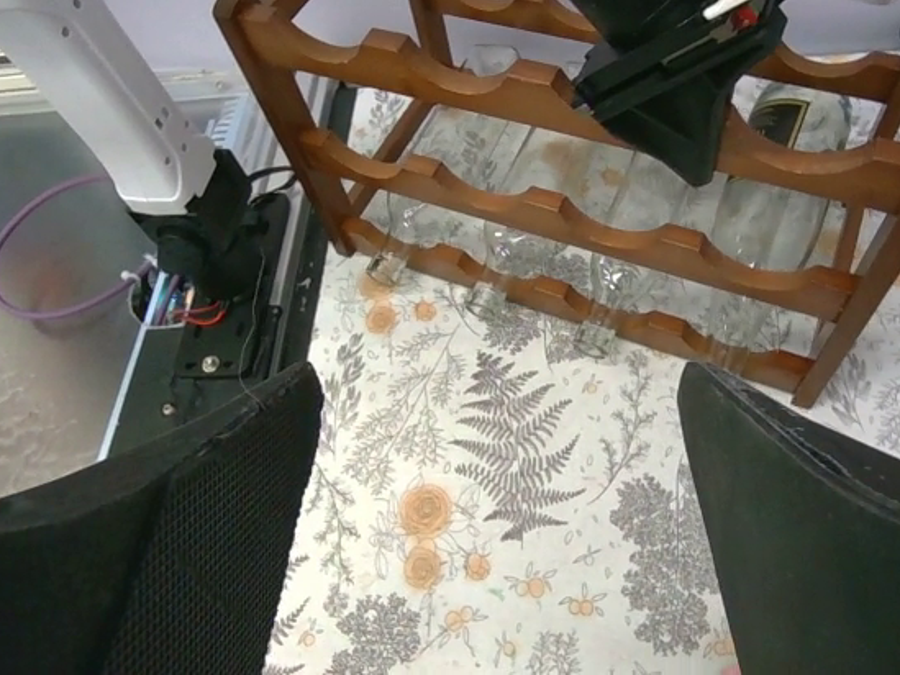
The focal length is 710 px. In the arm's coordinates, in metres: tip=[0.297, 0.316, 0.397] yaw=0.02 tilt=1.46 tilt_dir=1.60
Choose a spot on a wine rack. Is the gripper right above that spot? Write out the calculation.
Wine rack: at (889, 176)
Where the gripper would land: (566, 634)
Gap right in the image ~ 0.171 m
Gap up in the image ~ 0.165 m
Image right, in the arm's axes = (cos(yaw), sin(yaw)) = (cos(0.02), sin(0.02)) = (1.000, 0.020)
Image up, in the arm's axes = (-sin(yaw), cos(yaw)) = (-0.020, 1.000)
Move = gap right * image right + gap up * image up = 0.171 * (1.000, 0.020) + 0.165 * (-0.020, 1.000) = (0.168, 0.168) m
New position = tip + move = (0.297, 0.316) + (0.168, 0.168) = (0.465, 0.484) m
Distance to move = sqrt(0.168**2 + 0.168**2) = 0.238 m
Lined up (within 0.02 m)? 0.238 >= 0.02, so no
